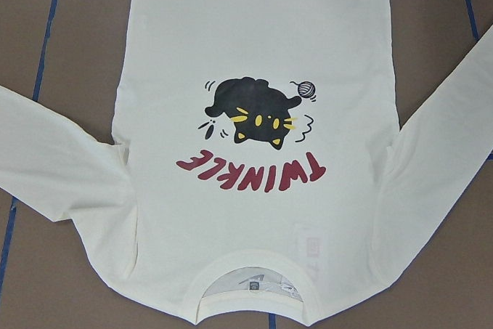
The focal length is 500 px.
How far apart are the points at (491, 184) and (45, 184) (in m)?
0.727
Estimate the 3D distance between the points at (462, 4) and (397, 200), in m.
0.425
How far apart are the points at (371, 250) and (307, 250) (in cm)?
9.9
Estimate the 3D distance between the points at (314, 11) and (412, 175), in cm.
36.0
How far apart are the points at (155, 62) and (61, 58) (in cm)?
16.6
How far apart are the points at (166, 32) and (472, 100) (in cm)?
56.9
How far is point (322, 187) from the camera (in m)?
0.817
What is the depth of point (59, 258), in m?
0.755
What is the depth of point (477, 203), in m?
0.819
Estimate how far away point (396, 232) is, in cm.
79.1
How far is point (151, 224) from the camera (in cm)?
78.2
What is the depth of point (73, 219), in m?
0.761
